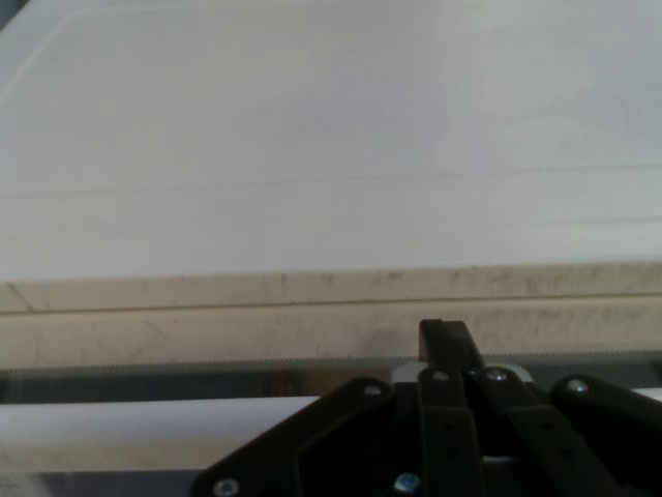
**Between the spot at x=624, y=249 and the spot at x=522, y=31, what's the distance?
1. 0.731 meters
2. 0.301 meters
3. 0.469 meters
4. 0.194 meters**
4. 0.194 meters

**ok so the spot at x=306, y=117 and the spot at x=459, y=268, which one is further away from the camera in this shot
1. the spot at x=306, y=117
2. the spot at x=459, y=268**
1. the spot at x=306, y=117

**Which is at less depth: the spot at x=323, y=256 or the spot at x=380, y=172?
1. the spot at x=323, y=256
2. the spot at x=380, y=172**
1. the spot at x=323, y=256

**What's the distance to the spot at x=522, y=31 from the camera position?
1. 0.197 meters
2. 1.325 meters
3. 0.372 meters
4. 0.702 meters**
3. 0.372 meters

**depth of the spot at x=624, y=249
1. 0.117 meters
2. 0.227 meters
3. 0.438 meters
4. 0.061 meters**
2. 0.227 meters

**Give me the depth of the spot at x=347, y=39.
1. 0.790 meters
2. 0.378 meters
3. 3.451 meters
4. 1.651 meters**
2. 0.378 meters

